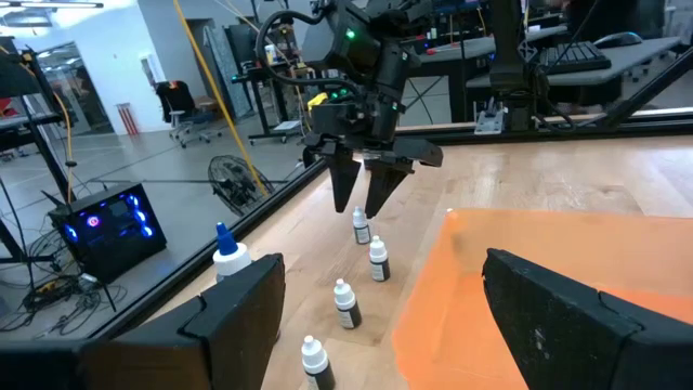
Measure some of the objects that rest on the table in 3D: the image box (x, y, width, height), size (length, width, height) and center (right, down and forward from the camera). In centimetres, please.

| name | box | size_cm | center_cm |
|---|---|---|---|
| small white dropper bottle | [334, 278, 28, 51] | [1.7, 1.2, 4.3] | [0.1, 9.9, 30.5] |

